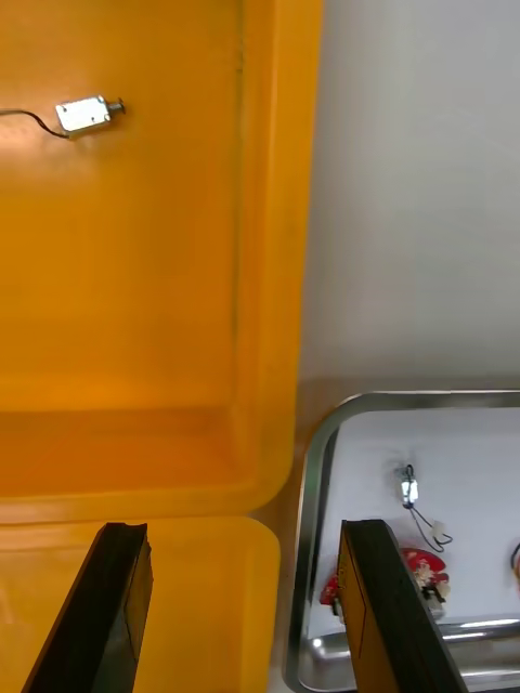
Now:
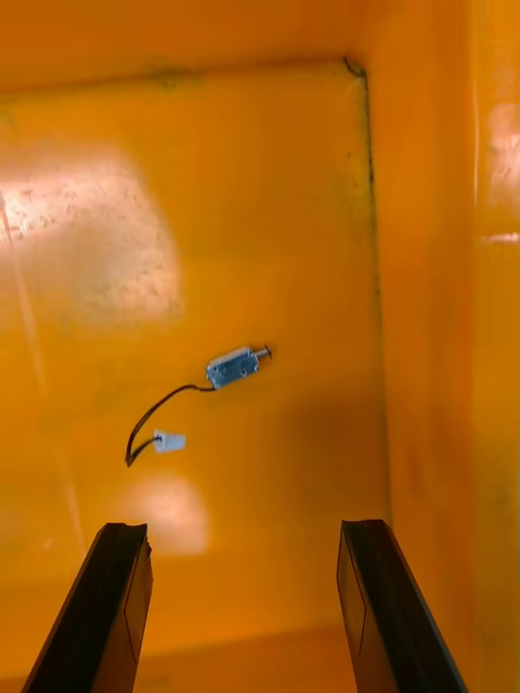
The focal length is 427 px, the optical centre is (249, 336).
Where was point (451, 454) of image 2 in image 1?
[255, 193]
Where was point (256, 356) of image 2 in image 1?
[107, 107]
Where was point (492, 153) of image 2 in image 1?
out of view
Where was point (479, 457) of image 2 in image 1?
[268, 179]
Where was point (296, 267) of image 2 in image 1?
[158, 22]
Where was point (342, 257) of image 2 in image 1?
[207, 21]
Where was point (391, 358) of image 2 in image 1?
[241, 137]
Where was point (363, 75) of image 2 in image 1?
out of view
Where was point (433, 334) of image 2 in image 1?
[257, 74]
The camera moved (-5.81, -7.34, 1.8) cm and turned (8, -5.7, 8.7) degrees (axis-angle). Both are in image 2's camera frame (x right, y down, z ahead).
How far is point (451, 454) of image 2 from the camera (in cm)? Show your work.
Same point in image 1: (255, 193)
Lens distortion: small
Without the rotation = (255, 193) rotated by (-8, 5.7, -8.7) degrees = (280, 254)
Disparity in y = 254 - 454 = -200 px
Pixels from centre = 254 - 336 = -82 px
Depth = (focal length * move down - pixels from centre * move ahead) / disparity = (427 * (-7.34) - (-82) * 1.8) / (-200) = (-3134.18 - (-147.6)) / (-200) = -2986.58 / (-200) = 14.9 cm
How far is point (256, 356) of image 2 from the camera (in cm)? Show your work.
Same point in image 1: (107, 107)
Lens distortion: small
Without the rotation = (107, 107) rotated by (-8, 5.7, -8.7) degrees = (134, 203)
Disparity in y = 203 - 356 = -153 px
Pixels from centre = 203 - 336 = -133 px
Depth = (focal length * move down - pixels from centre * move ahead) / disparity = (427 * (-7.34) - (-133) * 1.8) / (-153) = (-3134.18 - (-239.4)) / (-153) = -2894.78 / (-153) = 18.9 cm
